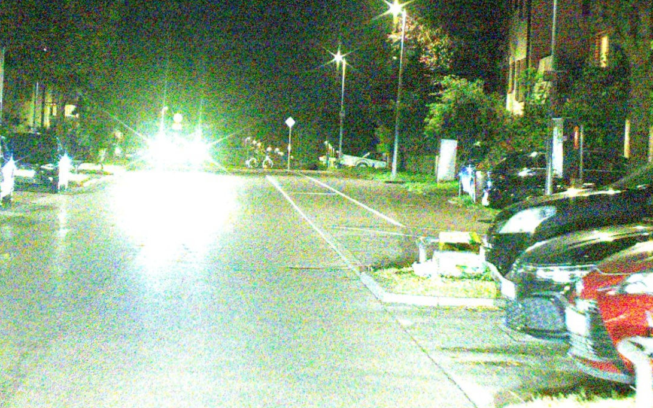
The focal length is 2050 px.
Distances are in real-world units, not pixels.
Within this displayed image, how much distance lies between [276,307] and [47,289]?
2.47m

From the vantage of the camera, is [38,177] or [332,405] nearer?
[332,405]

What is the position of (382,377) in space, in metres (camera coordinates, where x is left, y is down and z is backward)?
(-0.36, 1.12, -13.41)

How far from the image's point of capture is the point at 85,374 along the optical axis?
1331cm

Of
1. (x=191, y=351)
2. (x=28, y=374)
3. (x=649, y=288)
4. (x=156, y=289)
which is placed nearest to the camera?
(x=649, y=288)

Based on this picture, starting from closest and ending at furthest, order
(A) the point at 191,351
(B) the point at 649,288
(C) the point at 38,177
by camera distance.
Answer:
(B) the point at 649,288
(A) the point at 191,351
(C) the point at 38,177

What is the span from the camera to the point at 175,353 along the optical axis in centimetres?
1470

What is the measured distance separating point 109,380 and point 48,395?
0.75m

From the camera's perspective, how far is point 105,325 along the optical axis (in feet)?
54.7

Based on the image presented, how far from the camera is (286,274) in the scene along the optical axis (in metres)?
23.5

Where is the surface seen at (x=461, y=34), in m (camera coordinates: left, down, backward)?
(-4.93, -6.14, -74.73)

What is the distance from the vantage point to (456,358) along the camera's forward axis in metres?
14.7

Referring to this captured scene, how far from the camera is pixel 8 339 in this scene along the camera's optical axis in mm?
15209

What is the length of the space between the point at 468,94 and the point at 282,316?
54.5 metres

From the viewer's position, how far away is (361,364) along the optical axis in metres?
14.2

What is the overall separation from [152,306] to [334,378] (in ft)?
18.7

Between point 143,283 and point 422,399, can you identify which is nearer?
point 422,399

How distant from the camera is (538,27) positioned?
72.1 meters

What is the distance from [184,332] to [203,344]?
0.97 metres

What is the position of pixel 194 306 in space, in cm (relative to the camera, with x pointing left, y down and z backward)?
(122, 94, -1883)

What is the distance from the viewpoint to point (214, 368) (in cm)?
1379

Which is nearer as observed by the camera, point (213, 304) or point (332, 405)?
point (332, 405)

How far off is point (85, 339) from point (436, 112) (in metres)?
64.1
